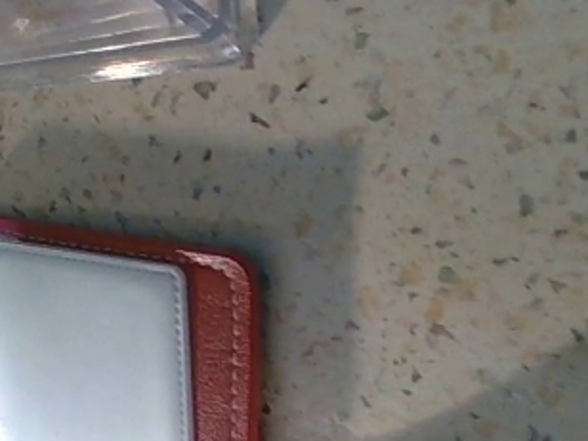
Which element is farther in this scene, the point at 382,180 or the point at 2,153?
the point at 2,153

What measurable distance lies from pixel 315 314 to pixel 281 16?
51 millimetres

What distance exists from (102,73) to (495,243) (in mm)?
78

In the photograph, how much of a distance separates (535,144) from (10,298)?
0.107m

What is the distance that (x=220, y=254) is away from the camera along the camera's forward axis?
0.132 meters

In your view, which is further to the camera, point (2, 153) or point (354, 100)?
point (2, 153)

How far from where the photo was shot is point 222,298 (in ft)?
0.435

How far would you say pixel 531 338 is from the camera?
0.393ft

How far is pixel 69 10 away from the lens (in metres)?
0.133

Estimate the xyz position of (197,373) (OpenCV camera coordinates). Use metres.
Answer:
(-0.018, 0.029, 0.138)

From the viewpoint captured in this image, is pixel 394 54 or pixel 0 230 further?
pixel 0 230

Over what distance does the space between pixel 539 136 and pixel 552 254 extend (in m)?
0.017

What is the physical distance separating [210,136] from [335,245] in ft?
0.098

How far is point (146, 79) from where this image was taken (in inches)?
5.49

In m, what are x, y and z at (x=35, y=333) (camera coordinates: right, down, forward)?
(-0.055, 0.024, 0.153)

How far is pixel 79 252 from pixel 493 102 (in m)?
0.079

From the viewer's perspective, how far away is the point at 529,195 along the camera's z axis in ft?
0.381

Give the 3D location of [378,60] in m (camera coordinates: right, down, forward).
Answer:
(0.013, -0.024, 0.121)

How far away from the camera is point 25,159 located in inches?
6.14

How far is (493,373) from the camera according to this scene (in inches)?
4.85

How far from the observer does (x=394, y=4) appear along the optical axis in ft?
0.390
